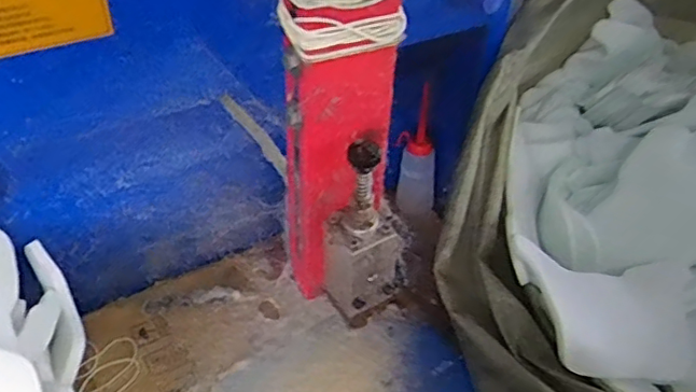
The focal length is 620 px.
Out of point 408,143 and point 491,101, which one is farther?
point 408,143

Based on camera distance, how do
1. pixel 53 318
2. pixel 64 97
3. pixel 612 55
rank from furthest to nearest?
pixel 612 55
pixel 53 318
pixel 64 97

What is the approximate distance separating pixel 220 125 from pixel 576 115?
51.7cm

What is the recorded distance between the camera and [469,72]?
28.30 inches

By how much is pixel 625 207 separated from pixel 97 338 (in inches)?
24.22

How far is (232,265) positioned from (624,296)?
457mm

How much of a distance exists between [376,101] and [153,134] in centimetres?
34.2

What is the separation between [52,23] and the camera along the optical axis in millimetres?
420

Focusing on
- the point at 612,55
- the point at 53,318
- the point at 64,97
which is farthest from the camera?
the point at 612,55

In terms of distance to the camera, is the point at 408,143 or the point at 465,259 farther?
the point at 408,143

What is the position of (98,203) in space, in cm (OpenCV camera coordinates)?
(-26.1, 0.7, 64.9)

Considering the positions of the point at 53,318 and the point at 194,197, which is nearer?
the point at 53,318

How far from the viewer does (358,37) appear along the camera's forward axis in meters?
0.317

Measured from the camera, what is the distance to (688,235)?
2.387 feet

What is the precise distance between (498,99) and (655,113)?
0.802 ft

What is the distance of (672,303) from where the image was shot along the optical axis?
2.305 ft

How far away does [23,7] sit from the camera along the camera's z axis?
405mm

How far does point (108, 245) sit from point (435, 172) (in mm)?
416

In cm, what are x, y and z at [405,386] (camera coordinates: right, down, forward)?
(6.0, 19.8, 64.8)

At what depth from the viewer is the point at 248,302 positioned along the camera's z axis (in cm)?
73.7

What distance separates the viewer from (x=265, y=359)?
2.212ft

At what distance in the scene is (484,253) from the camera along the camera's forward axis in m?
0.670

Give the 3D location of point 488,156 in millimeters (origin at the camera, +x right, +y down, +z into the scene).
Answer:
(156, -44, 691)
